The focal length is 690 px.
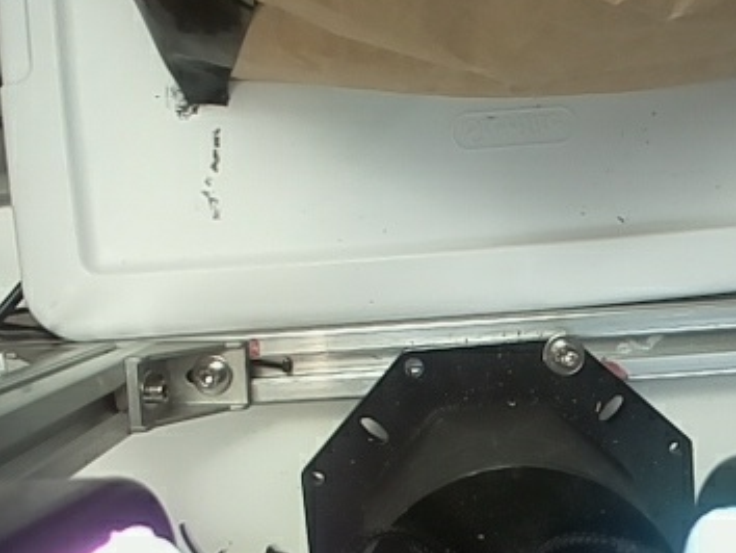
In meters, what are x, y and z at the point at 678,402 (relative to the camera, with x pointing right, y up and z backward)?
(0.124, -0.050, -0.265)

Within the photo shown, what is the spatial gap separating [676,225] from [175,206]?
0.20m

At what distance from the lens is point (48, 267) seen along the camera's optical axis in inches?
11.36

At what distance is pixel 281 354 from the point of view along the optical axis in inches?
11.14

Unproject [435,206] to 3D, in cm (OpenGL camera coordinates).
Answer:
(2.7, 2.8, -27.5)

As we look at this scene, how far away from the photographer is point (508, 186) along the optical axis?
0.27 metres

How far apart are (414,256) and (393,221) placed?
0.054ft

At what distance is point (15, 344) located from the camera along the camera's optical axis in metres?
0.31

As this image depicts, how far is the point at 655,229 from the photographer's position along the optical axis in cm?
26.6

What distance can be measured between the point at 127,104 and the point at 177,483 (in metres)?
0.16

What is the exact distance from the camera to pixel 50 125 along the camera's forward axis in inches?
11.45

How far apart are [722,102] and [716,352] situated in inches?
3.94

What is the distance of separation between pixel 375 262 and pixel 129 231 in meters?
0.10

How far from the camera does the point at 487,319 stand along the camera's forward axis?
0.27 meters

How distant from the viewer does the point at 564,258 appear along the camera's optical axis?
268mm

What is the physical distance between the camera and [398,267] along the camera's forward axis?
0.906 feet

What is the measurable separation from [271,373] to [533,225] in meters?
0.12

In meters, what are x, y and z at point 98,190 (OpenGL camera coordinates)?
(-0.112, 0.036, -0.290)
